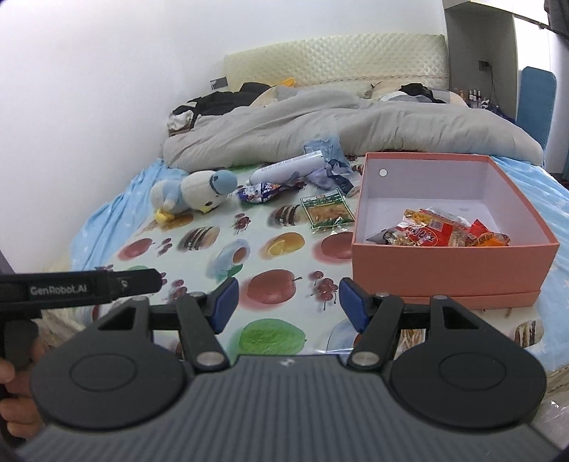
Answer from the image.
Camera distance of the pink box at (452, 263), in cm? Tell me briefly.
Answer: It's 27.2 cm away.
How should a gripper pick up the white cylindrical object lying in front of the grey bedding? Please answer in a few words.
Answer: Grasp gently across its narrow width.
Tell me how far into the scene the green-edged snack packet at (327, 210) sits, measured from the camera. Use cm. Tell me briefly.
Answer: 60.9 cm.
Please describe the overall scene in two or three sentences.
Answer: The photograph shows a bedroom in which a bed with a pale quilted headboard is partly covered by a sheet printed with colourful pictures. An open box holding packets stands on the sheet, with several other items lying nearby and bunched grey bedding behind them. Black gripper parts occupy the foreground, and part of a hand is visible at the left edge.
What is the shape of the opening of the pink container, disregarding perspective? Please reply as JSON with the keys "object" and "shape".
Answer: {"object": "pink container opening", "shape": "rectangular"}
